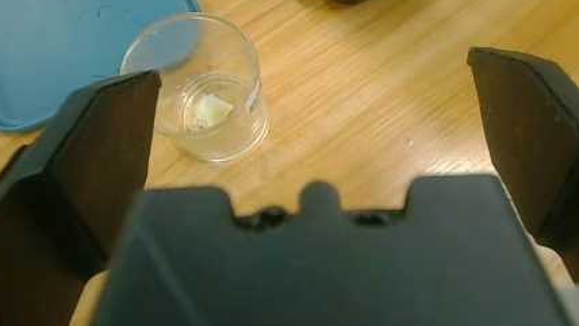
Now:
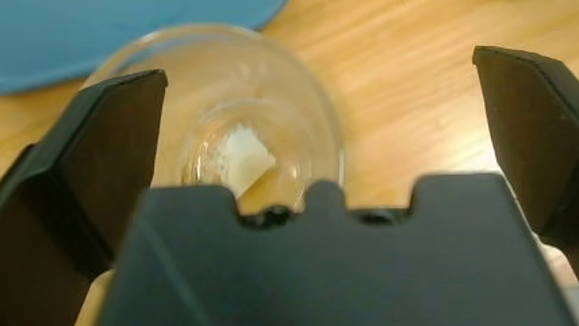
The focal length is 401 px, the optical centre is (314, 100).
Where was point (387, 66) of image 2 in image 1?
[271, 67]
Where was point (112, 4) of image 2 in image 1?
[90, 63]
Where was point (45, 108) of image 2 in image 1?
hidden
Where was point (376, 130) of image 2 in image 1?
[271, 105]
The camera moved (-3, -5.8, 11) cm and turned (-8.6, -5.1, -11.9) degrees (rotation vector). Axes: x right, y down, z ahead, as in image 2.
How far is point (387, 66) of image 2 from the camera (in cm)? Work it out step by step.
In image 1: (271, 67)
Lens distortion: small
Corrected for the turn = (271, 67) rotated by (8.6, 5.1, 11.9) degrees = (320, 1)
Disparity in x = 320 − 387 = -67 px
Pixels from centre = 320 − 314 = 6 px
Depth = (focal length × move right − pixels from centre × move ahead) / disparity = (401 × (-3) − 6 × 11) / (-67) = (-1203 − 66) / (-67) = -1269 / (-67) = 18.9 cm
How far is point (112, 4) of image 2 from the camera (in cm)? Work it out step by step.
In image 1: (90, 63)
Lens distortion: small
Corrected for the turn = (90, 63) rotated by (8.6, 5.1, 11.9) degrees = (146, -38)
Disparity in y = -38 − 4 = -42 px
Pixels from centre = -38 − 100 = -138 px
Depth = (focal length × move down − pixels from centre × move ahead) / disparity = (401 × (-5.8) − (-138) × 11) / (-42) = (-2325.8 − (-1518)) / (-42) = -807.8 / (-42) = 19.2 cm
